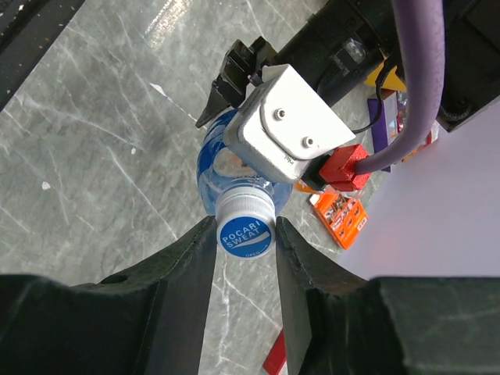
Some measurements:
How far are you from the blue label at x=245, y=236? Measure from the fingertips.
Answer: About 8 mm from the blue label at x=245, y=236.
